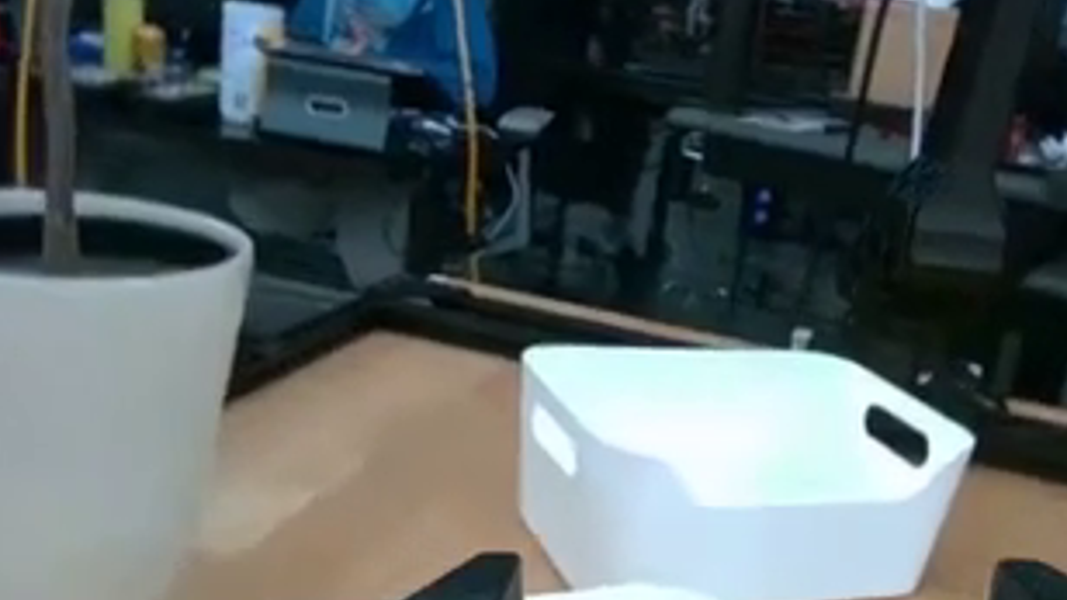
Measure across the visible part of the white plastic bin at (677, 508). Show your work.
True size ≈ 20.5 cm
Edges: (520, 475), (956, 484)
Size in the image = √((956 - 520)² + (484 - 475)²) = 436 px
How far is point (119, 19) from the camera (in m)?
2.425
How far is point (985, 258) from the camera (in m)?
0.694
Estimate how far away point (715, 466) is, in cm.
63.0
